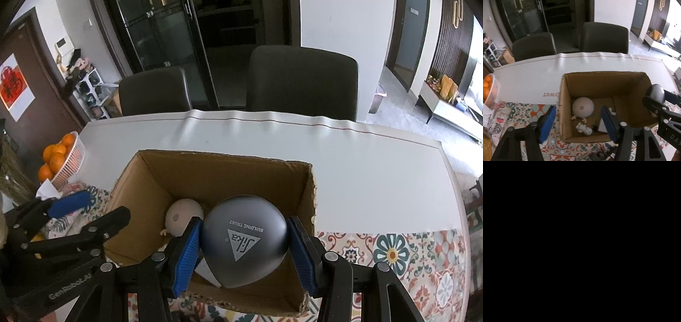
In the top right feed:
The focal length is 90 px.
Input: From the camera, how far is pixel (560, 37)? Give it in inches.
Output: approx. 78.7 inches
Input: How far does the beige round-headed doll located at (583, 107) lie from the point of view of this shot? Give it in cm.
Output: approx. 25.9 centimetres
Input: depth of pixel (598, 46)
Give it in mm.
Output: approx. 607 millimetres
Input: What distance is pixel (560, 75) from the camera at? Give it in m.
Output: approx. 0.390 metres
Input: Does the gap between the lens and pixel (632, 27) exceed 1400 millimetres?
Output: yes
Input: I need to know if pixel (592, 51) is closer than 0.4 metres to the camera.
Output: no
